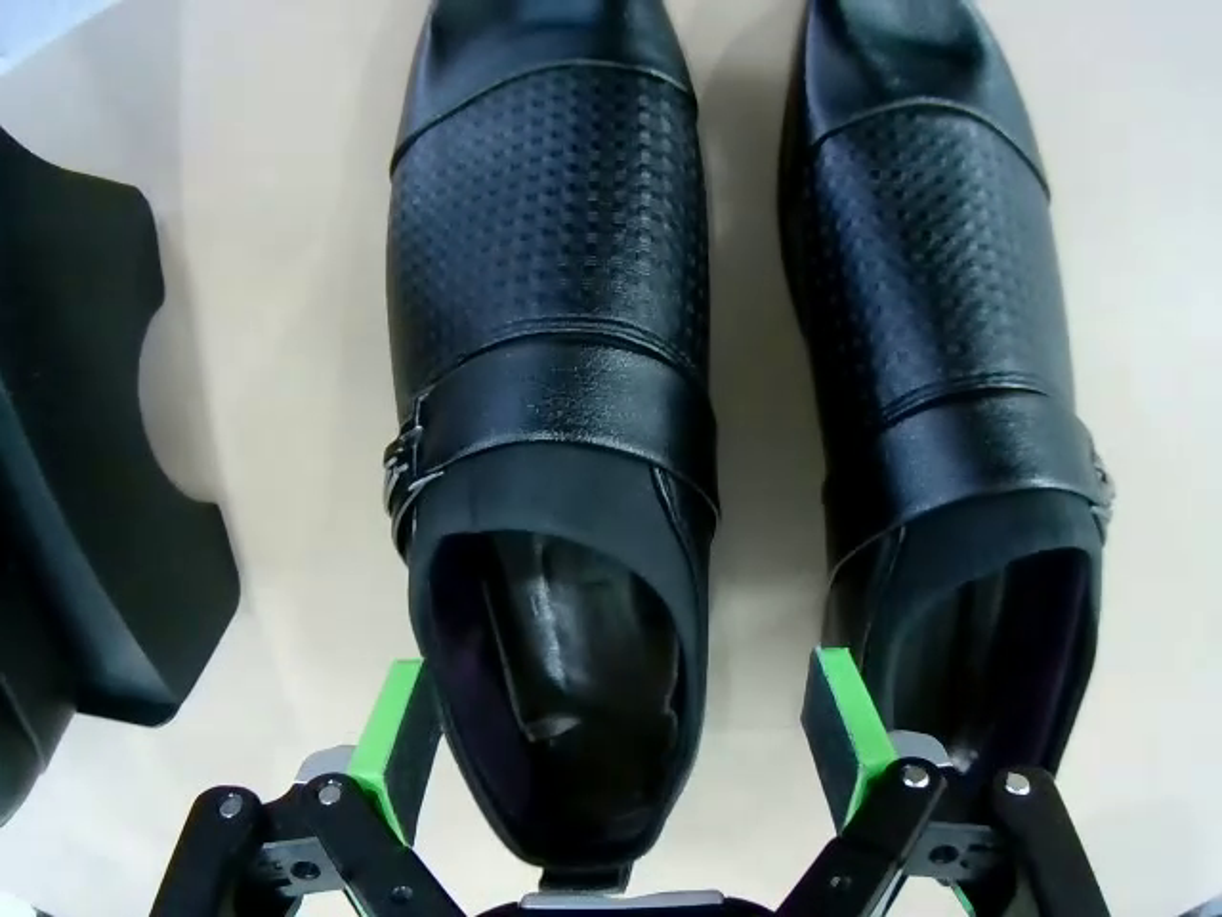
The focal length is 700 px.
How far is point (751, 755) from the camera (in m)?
0.258
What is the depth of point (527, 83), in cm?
15.2
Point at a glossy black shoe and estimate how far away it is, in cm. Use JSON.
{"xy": [554, 476], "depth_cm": 12.6}
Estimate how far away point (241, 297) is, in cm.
21.2
